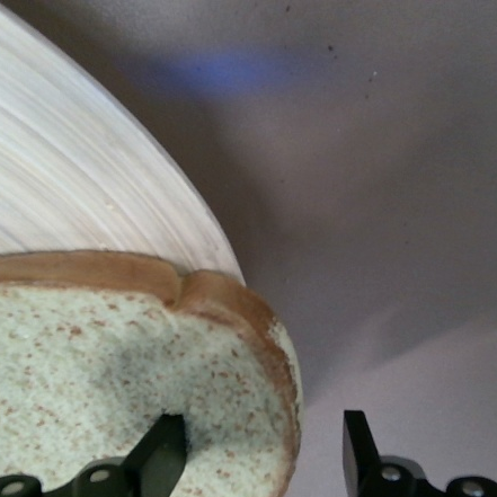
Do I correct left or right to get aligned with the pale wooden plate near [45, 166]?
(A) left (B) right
(A)
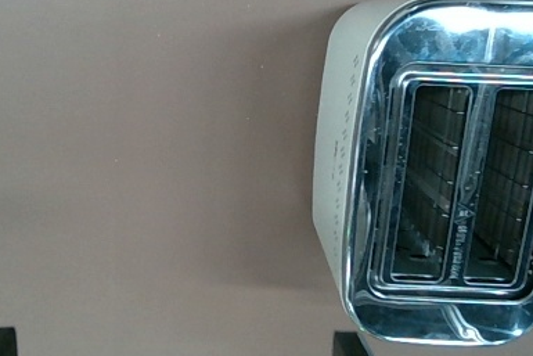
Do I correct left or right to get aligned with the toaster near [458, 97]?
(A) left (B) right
(B)
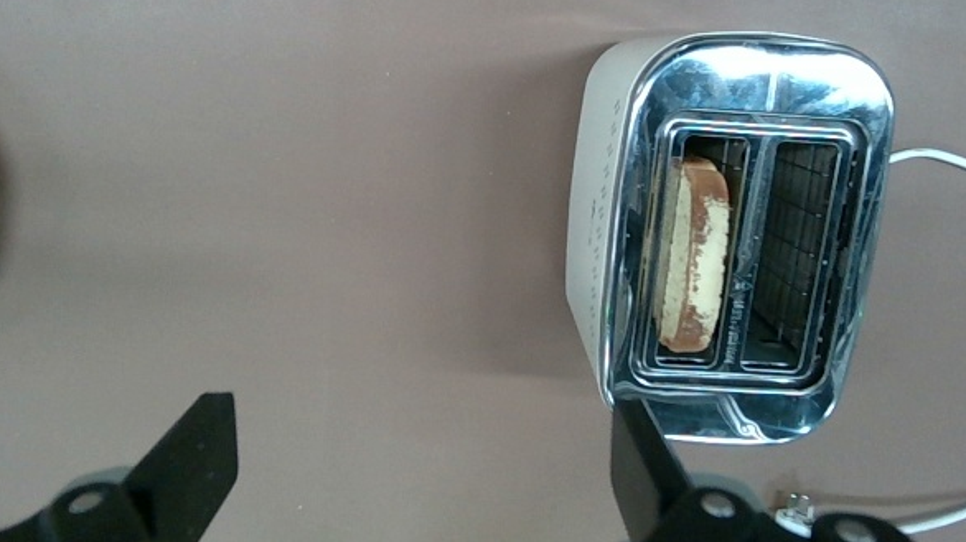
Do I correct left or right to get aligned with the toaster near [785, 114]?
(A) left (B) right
(B)
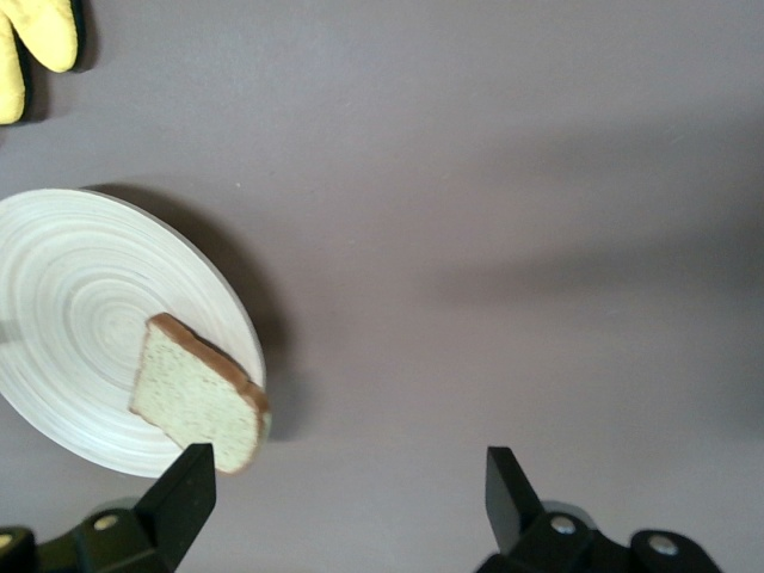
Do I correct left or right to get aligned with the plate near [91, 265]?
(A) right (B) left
(B)
